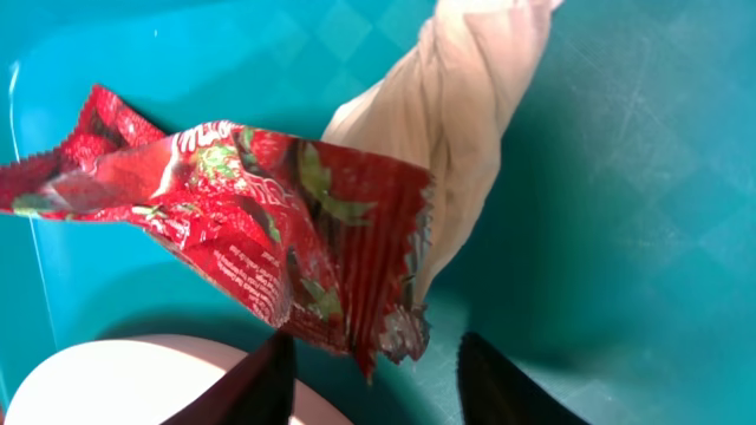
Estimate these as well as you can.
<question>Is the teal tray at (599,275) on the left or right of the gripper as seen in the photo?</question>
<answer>My answer: right.</answer>
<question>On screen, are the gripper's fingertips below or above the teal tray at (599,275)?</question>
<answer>In the photo, the gripper's fingertips are below the teal tray at (599,275).</answer>
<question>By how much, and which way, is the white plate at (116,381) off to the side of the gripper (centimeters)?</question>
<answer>From here, 8.8 centimeters left.</answer>
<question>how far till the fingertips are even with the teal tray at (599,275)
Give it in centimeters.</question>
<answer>0.6 centimeters or so.</answer>
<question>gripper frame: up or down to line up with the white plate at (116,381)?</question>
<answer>You'd move down.</answer>
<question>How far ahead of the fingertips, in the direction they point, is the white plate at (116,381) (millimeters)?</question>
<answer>Approx. 21 millimeters.</answer>
